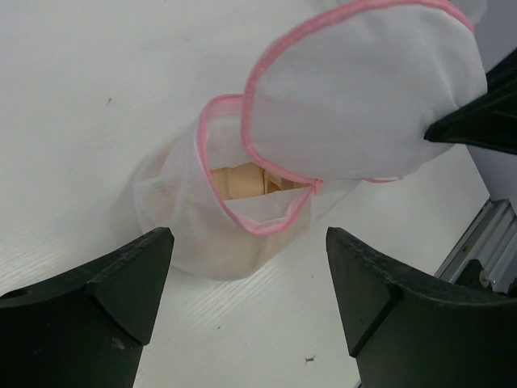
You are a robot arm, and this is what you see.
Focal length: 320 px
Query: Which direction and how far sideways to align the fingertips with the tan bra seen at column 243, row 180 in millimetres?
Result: left 9 millimeters
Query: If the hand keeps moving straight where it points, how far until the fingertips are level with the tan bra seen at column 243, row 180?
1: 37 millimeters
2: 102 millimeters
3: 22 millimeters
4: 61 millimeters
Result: 2: 102 millimeters
